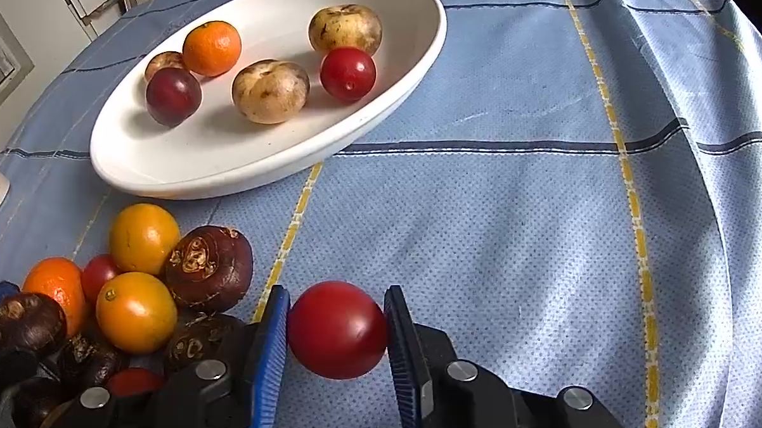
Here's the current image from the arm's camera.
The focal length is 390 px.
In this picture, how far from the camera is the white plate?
225 millimetres
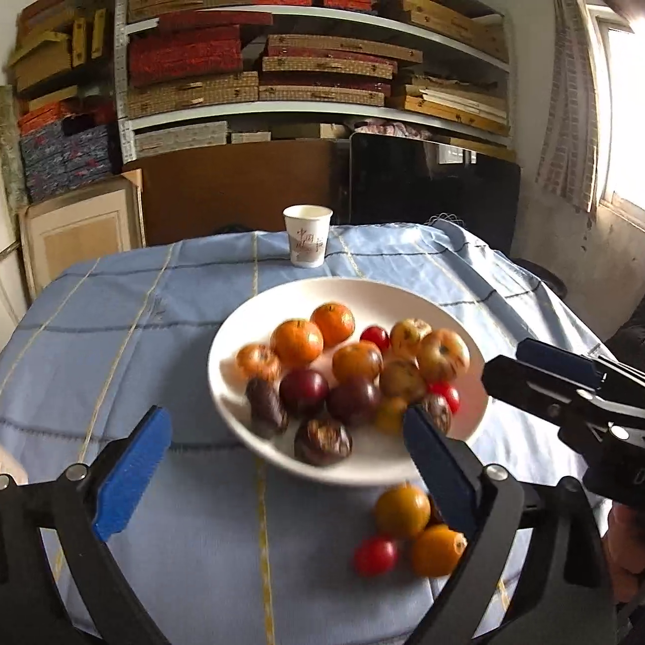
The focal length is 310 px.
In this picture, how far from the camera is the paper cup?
421 millimetres
